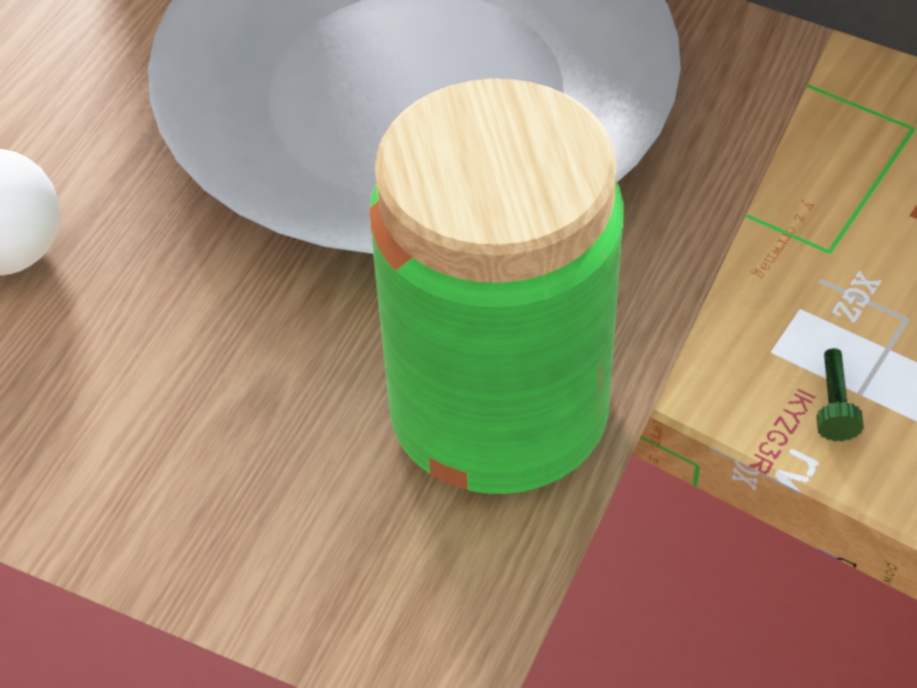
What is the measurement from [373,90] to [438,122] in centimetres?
17.6

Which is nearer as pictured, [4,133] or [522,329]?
[522,329]

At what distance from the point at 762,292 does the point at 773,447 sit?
0.063 metres

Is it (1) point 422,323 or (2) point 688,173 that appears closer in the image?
(1) point 422,323

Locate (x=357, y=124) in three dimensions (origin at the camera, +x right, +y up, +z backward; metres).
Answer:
(-0.037, 0.080, -0.625)

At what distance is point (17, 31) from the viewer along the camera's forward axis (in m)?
0.667

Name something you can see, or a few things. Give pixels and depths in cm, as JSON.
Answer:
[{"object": "bolt", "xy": [838, 410], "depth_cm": 53.0}, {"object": "jar", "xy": [497, 282], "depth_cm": 45.0}]

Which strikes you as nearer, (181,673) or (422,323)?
(422,323)

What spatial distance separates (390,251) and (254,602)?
0.397ft

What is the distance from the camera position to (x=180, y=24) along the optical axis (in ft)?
2.083

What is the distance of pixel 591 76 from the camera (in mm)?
630

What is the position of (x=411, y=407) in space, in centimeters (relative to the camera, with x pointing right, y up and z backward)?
(-1.4, -1.9, -50.8)

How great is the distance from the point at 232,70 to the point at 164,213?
6.6 cm

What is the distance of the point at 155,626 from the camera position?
0.506 metres

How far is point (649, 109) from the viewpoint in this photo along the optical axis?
602mm

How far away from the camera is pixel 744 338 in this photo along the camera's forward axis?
22.27 inches

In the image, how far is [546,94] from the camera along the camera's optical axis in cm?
47.1

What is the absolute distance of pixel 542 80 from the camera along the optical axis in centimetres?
63.6
